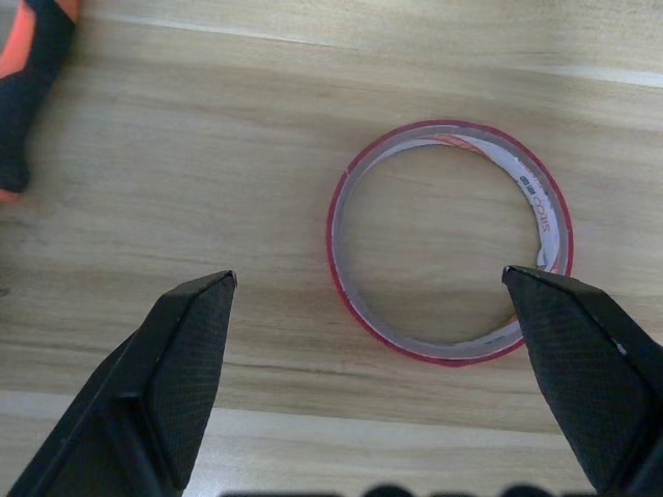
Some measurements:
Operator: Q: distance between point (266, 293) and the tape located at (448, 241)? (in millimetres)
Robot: The distance is about 73 millimetres.
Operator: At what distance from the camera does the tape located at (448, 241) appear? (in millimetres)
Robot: The depth is 161 millimetres.
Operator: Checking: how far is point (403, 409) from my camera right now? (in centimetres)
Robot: Point (403, 409) sits about 15.3 centimetres away.
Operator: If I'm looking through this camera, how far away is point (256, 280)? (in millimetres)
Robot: Estimated at 153 millimetres.
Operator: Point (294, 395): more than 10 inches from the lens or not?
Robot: No.
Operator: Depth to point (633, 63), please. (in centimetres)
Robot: 17.7 centimetres, roughly.
